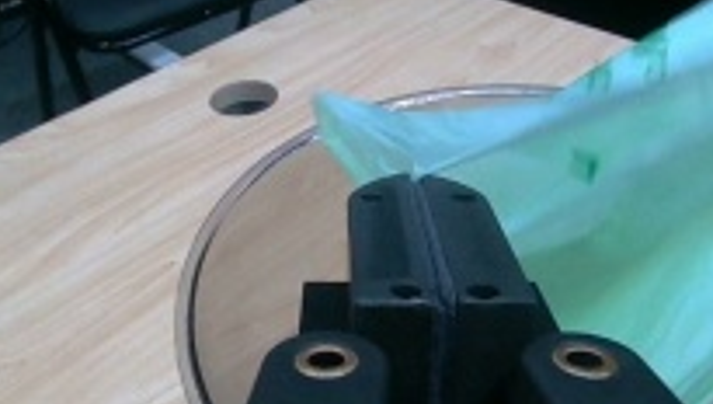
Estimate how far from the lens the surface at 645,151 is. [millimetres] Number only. 158
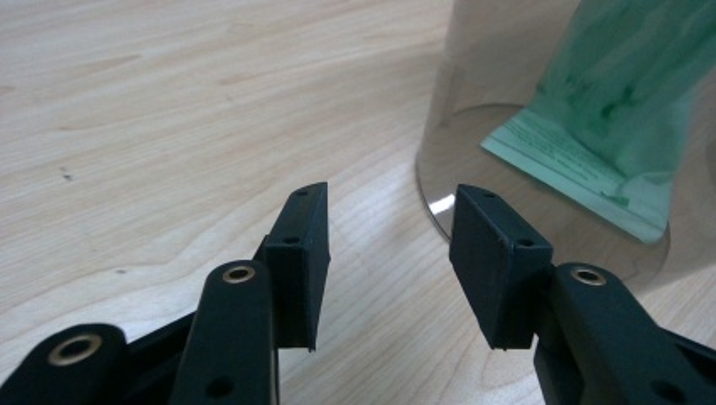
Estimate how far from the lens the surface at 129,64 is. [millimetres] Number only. 240
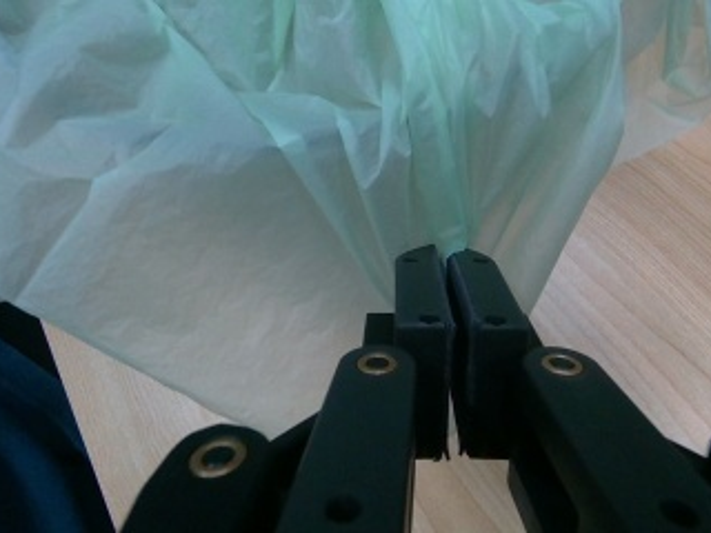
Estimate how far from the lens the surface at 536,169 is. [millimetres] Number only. 133
